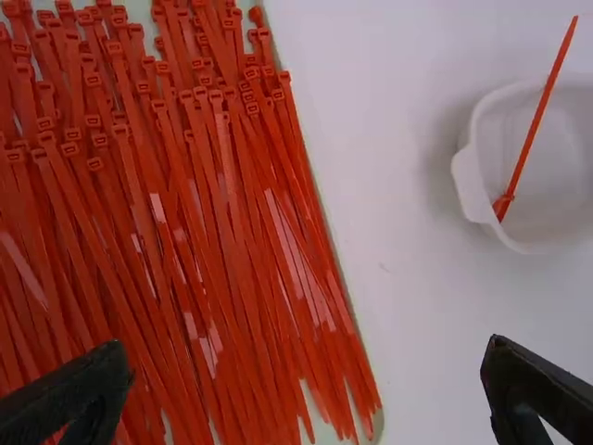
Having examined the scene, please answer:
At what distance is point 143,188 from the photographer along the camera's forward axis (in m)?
0.234

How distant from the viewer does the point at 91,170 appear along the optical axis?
0.733ft

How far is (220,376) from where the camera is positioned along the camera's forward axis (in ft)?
0.795

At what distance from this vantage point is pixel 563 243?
1.041ft

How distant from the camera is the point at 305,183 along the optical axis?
0.268 meters

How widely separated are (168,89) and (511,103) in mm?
293

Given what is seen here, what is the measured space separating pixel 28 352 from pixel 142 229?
9.4cm

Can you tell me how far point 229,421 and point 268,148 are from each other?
0.624 ft

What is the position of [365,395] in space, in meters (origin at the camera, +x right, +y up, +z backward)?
(0.047, -0.130, -0.276)

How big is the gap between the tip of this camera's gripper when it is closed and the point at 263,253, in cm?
16.8

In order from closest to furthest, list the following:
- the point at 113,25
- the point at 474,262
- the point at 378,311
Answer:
the point at 113,25, the point at 378,311, the point at 474,262

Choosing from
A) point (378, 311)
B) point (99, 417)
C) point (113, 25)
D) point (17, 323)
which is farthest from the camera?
point (378, 311)

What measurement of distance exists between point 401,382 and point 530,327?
0.481ft

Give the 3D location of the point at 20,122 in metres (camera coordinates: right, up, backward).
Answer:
(-0.172, 0.063, -0.217)

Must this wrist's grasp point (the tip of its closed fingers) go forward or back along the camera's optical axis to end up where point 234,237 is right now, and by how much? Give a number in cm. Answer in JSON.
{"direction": "forward", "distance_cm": 15.6}

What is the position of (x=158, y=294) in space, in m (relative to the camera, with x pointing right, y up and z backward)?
(-0.095, -0.044, -0.234)

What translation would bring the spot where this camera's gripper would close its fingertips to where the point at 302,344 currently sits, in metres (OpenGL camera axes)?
(-0.002, -0.052, -0.169)

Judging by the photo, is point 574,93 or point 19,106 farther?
point 574,93

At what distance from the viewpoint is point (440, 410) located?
0.306 m

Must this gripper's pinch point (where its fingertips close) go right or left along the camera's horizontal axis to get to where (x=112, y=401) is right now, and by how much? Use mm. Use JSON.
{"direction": "left", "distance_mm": 47}

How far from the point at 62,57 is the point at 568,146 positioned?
0.450m

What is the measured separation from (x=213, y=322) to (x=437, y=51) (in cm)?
30.6

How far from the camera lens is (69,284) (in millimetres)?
217

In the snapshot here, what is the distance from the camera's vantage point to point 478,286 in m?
0.327

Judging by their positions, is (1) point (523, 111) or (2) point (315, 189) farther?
(1) point (523, 111)

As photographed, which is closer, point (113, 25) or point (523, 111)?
point (113, 25)

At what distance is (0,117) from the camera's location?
0.697ft
